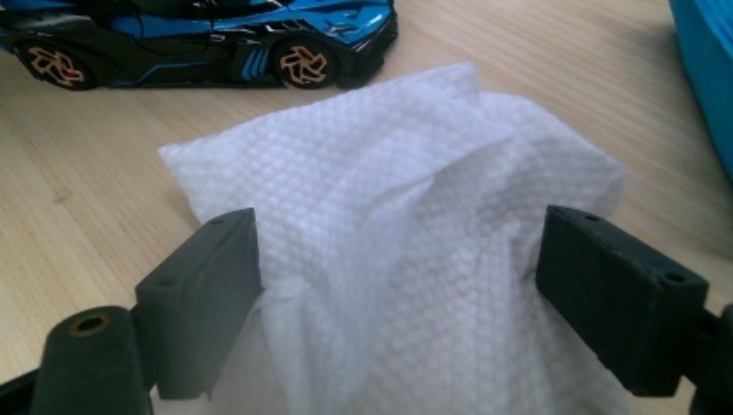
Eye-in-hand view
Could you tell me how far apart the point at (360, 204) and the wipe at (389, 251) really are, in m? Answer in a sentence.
The wipe at (389, 251) lies at a distance from the point at (360, 204) of about 0.014 meters.
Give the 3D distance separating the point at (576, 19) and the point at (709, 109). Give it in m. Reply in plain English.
Straight-line distance, the point at (576, 19) to the point at (709, 109): 0.064 meters.
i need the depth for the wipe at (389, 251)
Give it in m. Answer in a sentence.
Looking through the camera, the wipe at (389, 251) is about 0.088 meters away.
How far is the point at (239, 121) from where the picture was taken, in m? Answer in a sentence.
The point at (239, 121) sits 0.135 meters from the camera.
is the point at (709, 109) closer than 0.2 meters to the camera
yes
